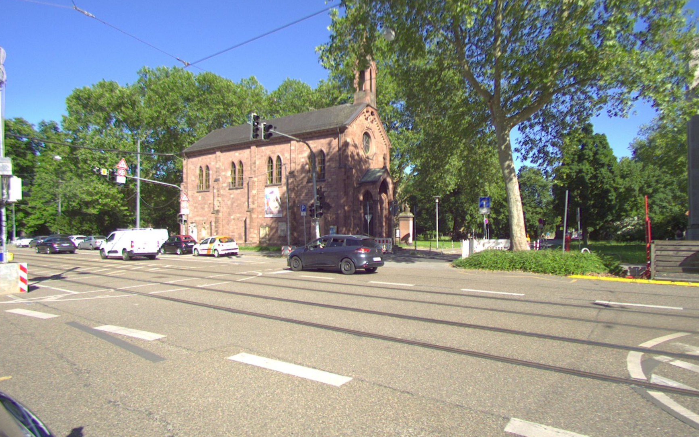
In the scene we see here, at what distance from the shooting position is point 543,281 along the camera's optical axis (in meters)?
14.7

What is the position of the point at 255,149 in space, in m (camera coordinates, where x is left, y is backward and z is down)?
(8.43, -36.12, -6.03)

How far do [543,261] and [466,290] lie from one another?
6033 mm

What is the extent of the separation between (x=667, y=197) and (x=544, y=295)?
56008 mm

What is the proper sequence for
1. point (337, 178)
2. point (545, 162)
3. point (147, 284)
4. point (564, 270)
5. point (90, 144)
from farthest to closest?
point (90, 144) → point (337, 178) → point (545, 162) → point (564, 270) → point (147, 284)

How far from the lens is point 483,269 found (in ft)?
55.2

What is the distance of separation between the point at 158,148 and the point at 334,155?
34503mm

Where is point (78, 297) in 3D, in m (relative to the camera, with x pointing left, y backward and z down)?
(7.26, -10.71, 2.06)

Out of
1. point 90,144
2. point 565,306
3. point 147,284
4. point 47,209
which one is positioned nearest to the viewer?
point 565,306

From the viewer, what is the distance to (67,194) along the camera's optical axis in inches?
2048

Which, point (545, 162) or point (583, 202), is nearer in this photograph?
point (545, 162)

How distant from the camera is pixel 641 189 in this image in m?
57.0

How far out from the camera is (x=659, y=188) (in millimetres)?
52872

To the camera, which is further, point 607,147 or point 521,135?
point 607,147

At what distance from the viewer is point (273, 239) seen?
3495 cm

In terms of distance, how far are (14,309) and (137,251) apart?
48.7 ft

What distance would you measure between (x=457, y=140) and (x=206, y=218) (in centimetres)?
2628

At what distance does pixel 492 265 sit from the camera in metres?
16.6

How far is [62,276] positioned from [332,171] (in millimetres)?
19500

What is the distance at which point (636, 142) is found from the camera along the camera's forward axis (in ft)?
245

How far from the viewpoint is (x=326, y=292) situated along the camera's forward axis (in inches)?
438

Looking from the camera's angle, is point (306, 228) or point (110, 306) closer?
point (110, 306)

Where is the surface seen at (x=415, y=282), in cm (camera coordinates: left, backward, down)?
(-223, -1361, 213)
